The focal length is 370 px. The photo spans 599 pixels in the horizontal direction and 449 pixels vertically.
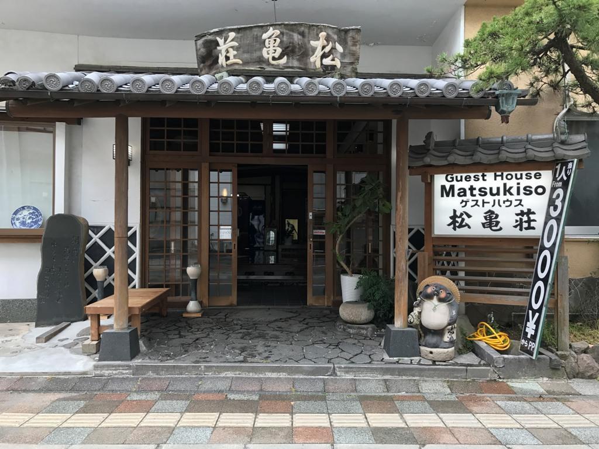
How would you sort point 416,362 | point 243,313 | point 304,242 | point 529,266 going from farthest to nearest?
1. point 304,242
2. point 243,313
3. point 529,266
4. point 416,362

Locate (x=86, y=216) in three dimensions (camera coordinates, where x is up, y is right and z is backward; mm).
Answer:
(154, -4144, -7117)

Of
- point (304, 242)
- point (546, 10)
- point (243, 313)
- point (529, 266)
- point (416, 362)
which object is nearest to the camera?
point (546, 10)

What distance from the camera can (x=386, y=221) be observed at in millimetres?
7664

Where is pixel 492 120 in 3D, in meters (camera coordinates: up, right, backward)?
(1.83, 3.39, -6.43)

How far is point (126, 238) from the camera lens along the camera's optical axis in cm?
511

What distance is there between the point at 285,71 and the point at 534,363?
5261mm

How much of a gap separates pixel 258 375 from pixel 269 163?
14.3 ft

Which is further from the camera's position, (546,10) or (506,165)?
(506,165)

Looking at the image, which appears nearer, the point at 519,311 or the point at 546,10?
the point at 546,10

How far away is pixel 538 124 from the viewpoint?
21.2 feet

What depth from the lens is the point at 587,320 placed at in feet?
19.0

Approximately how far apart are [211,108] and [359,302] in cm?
384

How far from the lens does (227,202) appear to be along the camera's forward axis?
25.2 feet

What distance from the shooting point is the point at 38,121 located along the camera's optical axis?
6914mm

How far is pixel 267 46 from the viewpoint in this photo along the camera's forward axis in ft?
17.5

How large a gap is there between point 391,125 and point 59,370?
692cm

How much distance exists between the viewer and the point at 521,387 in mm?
4578

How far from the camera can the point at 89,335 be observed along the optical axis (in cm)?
593

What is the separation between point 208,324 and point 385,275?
3511 mm

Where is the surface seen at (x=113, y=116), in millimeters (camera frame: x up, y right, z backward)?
(1427, -2455, -4828)

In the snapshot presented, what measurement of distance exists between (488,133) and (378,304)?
3597 millimetres

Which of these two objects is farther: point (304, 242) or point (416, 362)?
point (304, 242)
